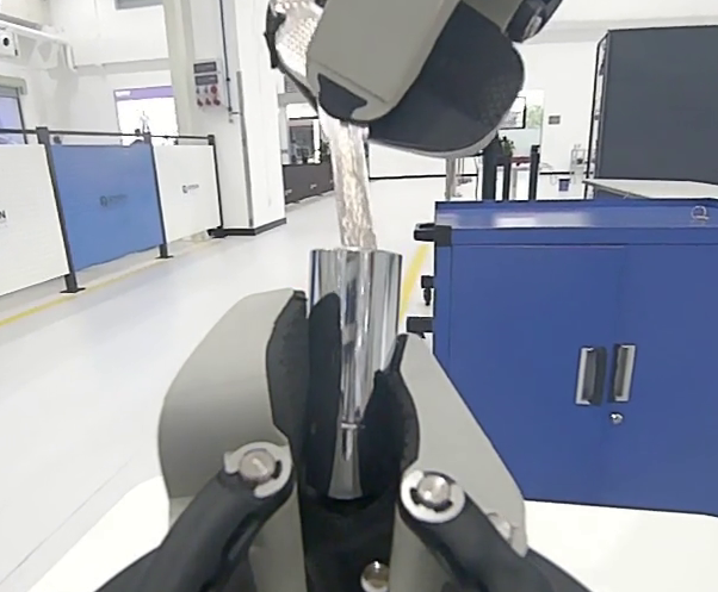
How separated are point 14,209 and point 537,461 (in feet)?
12.52

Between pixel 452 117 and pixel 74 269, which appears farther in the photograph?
pixel 74 269

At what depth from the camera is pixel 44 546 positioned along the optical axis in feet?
4.51

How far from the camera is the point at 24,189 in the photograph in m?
3.80

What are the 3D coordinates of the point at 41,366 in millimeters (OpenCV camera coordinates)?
(-1551, 338, 2704)

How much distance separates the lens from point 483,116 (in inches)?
5.31

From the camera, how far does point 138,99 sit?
616.1 cm

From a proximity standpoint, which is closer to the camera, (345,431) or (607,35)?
(345,431)

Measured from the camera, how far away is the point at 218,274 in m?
4.56

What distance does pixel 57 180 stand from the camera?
13.583ft

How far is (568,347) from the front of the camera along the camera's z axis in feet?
3.36

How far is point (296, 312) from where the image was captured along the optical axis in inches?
4.69

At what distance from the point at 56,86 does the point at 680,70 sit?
5.82 metres

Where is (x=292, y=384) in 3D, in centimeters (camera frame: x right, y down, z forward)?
(-1.3, 1.7, 10.9)

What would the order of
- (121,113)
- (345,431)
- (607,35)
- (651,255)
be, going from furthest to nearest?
1. (121,113)
2. (607,35)
3. (651,255)
4. (345,431)

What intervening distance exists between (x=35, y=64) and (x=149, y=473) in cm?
582.1

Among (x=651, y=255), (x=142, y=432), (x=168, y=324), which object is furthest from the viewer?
(x=168, y=324)

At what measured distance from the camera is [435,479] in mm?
89

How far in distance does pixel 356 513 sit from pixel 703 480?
3.893 feet

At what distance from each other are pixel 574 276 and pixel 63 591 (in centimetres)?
87.6

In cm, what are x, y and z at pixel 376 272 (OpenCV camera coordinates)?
(0.3, -0.5, 11.5)

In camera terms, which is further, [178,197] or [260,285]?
[178,197]

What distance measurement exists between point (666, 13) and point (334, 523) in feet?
22.31
